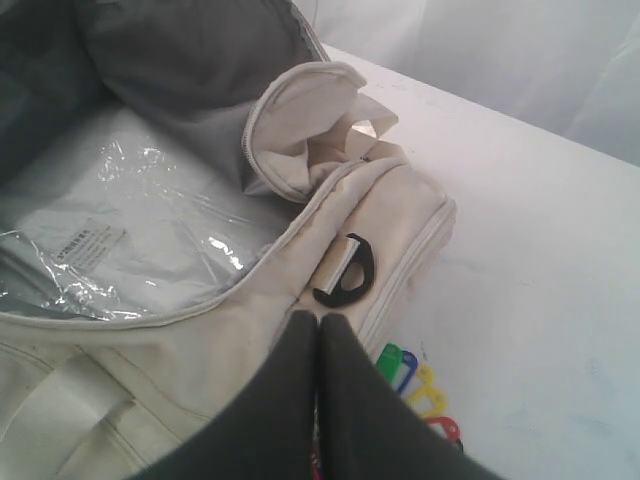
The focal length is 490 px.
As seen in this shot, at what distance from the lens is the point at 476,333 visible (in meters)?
0.452

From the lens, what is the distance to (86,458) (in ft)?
0.844

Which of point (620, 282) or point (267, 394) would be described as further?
point (620, 282)

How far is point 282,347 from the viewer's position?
9.6 centimetres

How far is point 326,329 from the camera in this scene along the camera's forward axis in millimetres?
105

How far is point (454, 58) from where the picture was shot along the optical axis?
0.699m

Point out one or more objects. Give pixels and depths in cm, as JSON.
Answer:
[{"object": "plastic-wrapped sheet", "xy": [129, 230], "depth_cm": 38.6}]

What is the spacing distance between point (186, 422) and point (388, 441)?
0.706 ft

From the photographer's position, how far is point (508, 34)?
0.648m

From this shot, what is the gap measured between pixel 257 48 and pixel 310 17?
1.290 ft

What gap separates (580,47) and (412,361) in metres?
0.459

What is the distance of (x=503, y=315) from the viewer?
466 millimetres

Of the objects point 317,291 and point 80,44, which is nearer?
point 317,291

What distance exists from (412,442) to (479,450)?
37.6 centimetres

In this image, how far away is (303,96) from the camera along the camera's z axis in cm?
34.3

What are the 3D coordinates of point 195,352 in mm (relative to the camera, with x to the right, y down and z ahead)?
(-64, 69, 257)

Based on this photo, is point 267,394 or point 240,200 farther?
point 240,200

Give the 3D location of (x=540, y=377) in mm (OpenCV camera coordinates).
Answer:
(193, 138, 434)
